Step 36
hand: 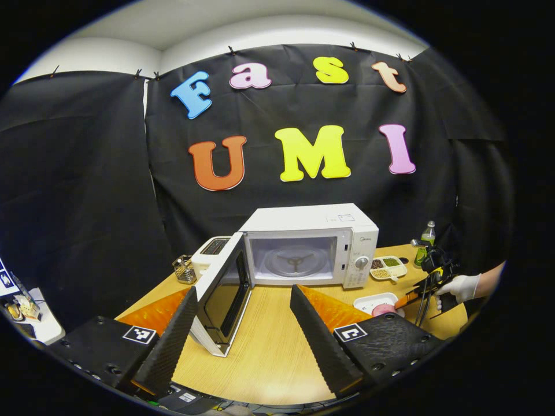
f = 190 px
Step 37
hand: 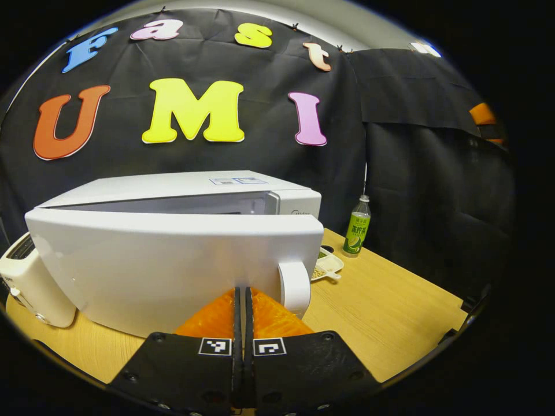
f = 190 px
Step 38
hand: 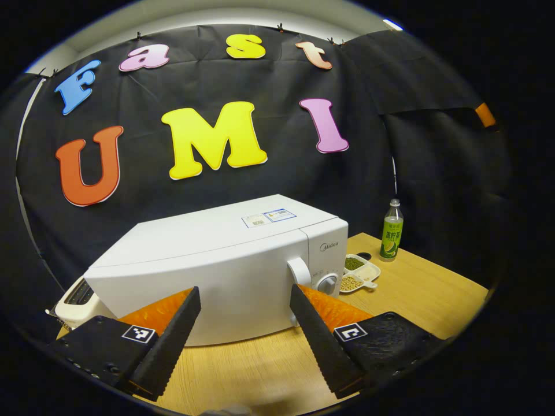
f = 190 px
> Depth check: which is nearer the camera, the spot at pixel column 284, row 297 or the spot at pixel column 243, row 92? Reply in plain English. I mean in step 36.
Going with the spot at pixel column 284, row 297.
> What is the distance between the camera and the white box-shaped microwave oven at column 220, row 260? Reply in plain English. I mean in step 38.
Approximately 8.3 inches.
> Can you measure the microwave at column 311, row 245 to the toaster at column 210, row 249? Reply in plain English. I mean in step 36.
Looks like 16.0 inches.
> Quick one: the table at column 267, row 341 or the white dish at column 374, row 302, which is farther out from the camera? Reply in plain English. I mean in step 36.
The white dish, I'd say.
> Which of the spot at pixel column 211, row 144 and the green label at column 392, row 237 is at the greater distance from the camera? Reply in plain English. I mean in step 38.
Probably the spot at pixel column 211, row 144.
